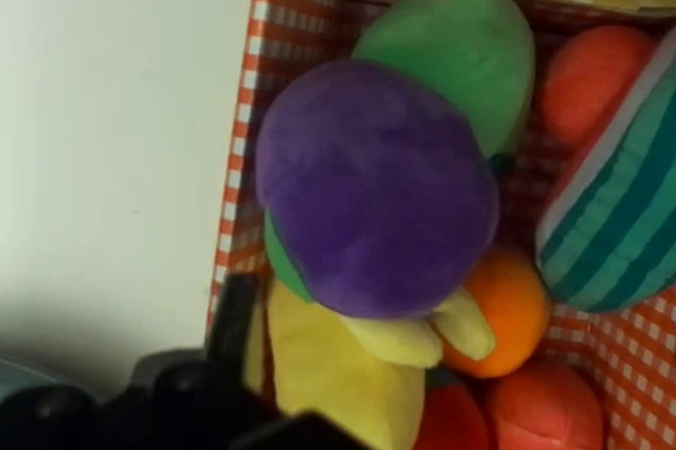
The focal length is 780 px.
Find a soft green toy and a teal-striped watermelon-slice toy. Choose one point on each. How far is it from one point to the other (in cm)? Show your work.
Soft green toy: pixel (467, 42), depth ≈ 26.7 cm
Teal-striped watermelon-slice toy: pixel (665, 164), depth ≈ 24.2 cm
Offset across the image ≈ 7.1 cm
Depth offset = 26.7 − 24.2 = 2.5 cm
Distance = √(offset across the image² + depth offset²) = √(7.1² + 2.5²) = 7.5 cm
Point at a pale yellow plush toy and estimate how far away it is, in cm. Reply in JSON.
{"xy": [334, 373], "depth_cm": 25.0}
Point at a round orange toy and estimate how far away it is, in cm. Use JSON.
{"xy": [514, 310], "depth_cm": 30.5}
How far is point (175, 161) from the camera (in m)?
0.35
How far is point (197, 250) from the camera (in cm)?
36.2
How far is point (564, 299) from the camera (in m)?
0.30
